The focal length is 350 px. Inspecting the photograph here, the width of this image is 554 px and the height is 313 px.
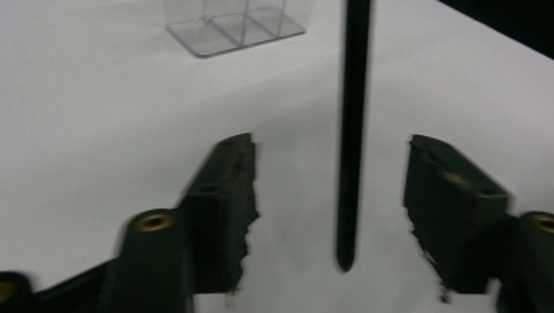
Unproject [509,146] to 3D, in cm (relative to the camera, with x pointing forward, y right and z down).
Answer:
(27.9, 19.5, -0.8)

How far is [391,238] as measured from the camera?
19.8cm

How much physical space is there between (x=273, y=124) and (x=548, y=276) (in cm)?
20.3

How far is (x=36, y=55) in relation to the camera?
256 mm

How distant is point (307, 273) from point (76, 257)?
0.108m

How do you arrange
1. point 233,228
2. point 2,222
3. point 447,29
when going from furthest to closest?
1. point 447,29
2. point 2,222
3. point 233,228

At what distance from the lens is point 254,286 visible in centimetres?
16.7

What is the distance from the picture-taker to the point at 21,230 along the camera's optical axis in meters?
0.168

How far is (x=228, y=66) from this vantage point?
0.288m

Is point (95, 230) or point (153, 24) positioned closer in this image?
point (95, 230)

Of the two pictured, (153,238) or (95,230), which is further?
(95,230)

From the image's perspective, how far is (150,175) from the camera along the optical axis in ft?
0.658

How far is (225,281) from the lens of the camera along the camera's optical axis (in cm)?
8.0

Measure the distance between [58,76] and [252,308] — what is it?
0.204 metres

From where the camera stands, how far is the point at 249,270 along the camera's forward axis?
17.2 centimetres

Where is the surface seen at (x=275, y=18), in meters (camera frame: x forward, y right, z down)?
(0.310, -0.001, -0.124)

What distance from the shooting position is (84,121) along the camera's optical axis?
221mm

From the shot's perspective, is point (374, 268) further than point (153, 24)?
No

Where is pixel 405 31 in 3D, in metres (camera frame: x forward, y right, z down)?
(0.399, 0.151, -0.148)

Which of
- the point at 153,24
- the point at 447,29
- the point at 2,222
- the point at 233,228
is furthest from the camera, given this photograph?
the point at 447,29

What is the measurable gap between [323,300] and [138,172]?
0.399 feet

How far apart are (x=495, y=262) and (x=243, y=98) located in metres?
0.211

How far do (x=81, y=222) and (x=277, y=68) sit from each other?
18.9cm
